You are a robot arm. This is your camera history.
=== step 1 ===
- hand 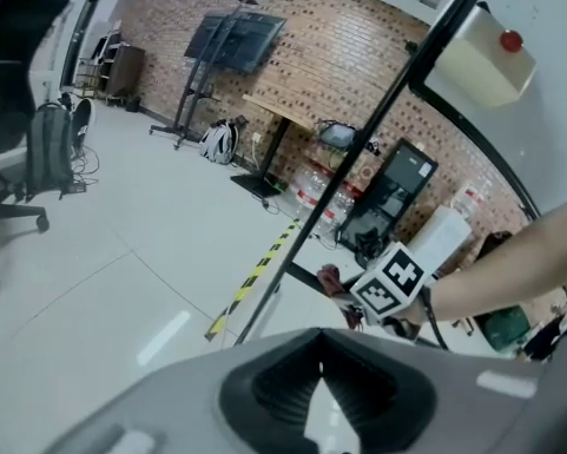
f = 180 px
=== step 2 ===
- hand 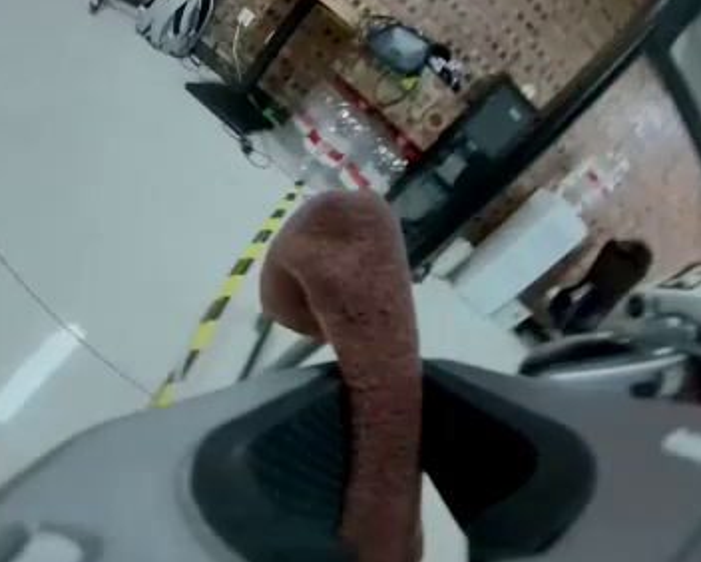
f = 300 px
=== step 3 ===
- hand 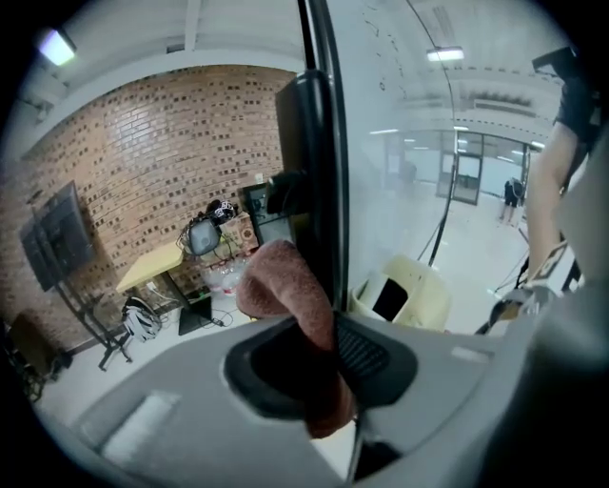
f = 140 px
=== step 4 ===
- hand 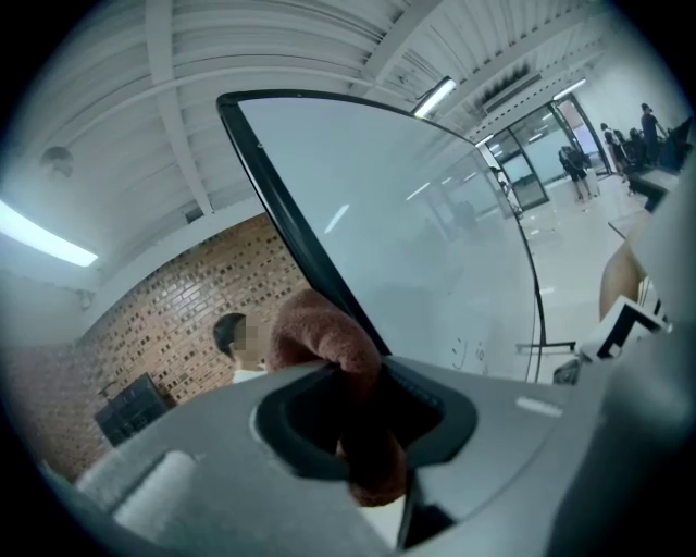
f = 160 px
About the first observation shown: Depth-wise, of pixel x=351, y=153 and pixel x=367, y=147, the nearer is pixel x=351, y=153.
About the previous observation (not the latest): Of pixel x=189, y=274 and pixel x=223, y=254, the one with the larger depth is pixel x=189, y=274.
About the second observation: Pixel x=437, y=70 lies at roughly 3.8 feet from the camera.
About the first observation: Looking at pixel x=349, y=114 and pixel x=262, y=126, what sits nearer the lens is pixel x=349, y=114.
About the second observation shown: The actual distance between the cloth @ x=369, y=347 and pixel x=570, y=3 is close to 6.9 feet.
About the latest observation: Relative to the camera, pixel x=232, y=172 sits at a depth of 3.9 feet.
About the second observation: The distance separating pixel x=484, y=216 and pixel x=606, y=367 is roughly 6.0 feet.
